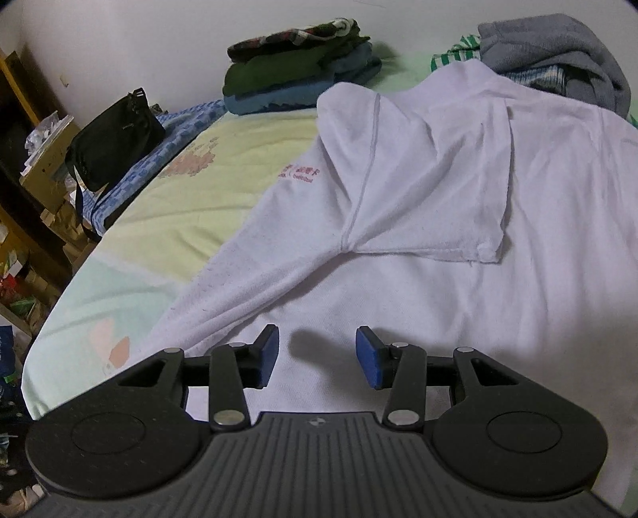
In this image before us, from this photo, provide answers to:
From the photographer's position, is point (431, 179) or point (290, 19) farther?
point (290, 19)

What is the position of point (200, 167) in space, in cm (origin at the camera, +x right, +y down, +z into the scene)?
(-17.4, -13.5, 38.5)

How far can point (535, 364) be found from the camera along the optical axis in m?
0.126

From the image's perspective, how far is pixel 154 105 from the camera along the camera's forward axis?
85.6cm

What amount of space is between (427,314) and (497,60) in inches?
12.15

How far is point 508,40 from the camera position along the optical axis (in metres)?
0.216

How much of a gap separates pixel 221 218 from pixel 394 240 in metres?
0.181

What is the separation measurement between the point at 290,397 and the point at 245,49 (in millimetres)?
433

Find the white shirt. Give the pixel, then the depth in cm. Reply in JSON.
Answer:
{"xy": [439, 199], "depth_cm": 19.9}

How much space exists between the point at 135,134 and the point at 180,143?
0.121m

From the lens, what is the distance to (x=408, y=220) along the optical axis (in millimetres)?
198

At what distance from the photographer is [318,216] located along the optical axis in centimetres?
22.8

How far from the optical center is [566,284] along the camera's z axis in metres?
0.143

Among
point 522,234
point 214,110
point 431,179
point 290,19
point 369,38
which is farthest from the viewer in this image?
point 214,110

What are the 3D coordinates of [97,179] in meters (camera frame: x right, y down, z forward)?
(-0.558, -0.204, 0.561)

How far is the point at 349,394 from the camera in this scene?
14.8cm

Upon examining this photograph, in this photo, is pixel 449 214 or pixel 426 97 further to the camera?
pixel 426 97

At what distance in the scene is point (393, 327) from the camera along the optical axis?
0.162 m
